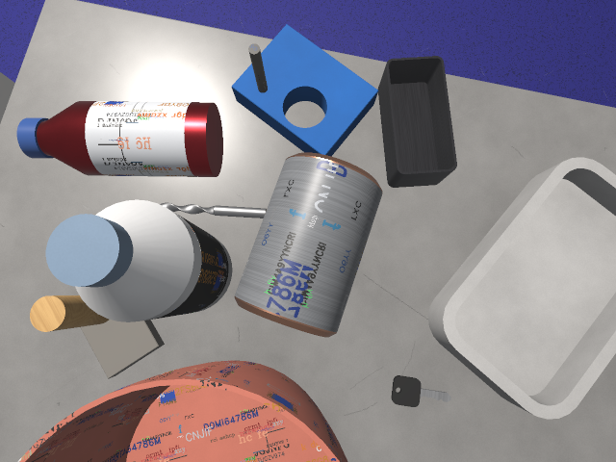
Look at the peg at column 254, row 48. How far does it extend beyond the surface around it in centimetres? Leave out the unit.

5.1

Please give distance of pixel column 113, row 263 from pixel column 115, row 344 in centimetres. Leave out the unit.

16.1

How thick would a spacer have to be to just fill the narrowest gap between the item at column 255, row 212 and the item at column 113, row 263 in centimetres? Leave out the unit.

1.3

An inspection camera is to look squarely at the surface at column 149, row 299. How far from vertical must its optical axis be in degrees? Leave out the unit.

58

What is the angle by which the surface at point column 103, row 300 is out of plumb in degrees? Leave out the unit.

32

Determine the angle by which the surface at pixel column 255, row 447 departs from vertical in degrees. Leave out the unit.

90

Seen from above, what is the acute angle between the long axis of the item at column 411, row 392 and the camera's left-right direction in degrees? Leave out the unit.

9

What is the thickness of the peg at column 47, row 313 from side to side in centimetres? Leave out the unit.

2.1

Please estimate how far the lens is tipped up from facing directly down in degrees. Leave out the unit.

9

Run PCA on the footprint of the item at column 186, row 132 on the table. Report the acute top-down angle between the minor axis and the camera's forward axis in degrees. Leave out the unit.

1

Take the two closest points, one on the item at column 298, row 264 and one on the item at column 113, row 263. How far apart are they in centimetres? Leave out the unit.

1.4

